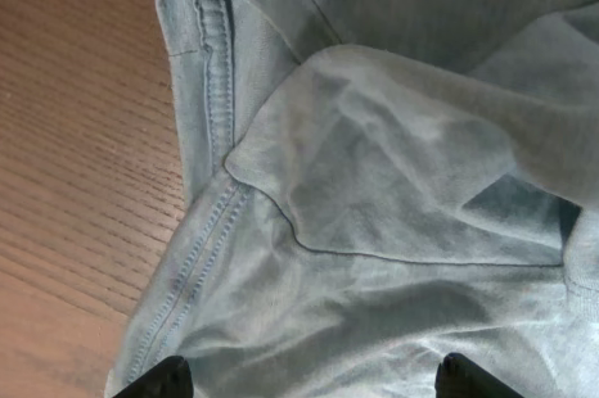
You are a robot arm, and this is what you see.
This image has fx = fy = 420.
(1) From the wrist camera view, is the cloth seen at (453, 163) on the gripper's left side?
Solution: No
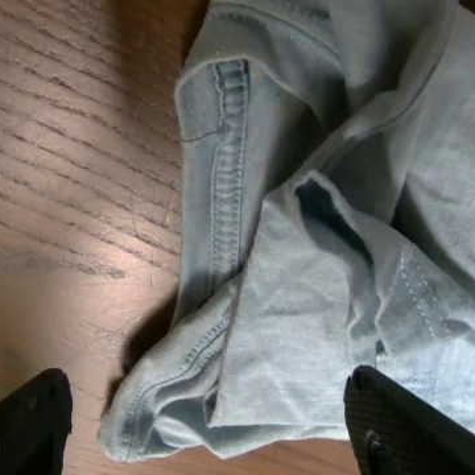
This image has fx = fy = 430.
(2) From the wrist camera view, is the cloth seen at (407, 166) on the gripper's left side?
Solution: No
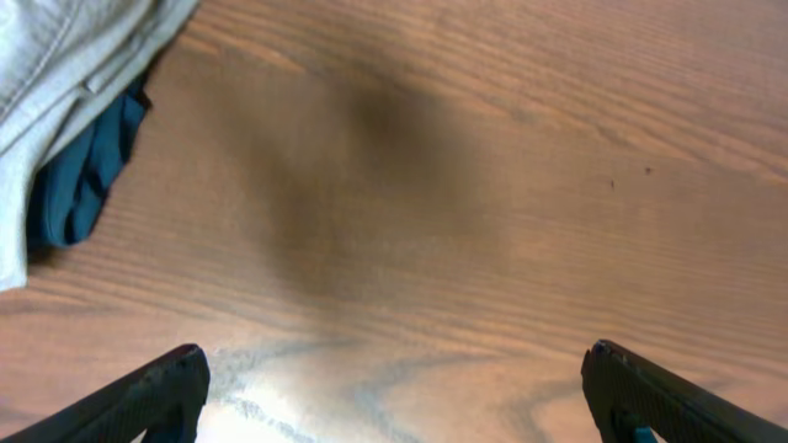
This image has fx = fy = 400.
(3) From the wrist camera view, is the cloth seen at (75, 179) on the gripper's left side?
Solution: Yes
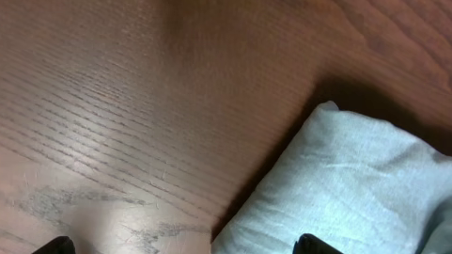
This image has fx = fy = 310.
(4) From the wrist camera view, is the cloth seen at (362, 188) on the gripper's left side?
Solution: No
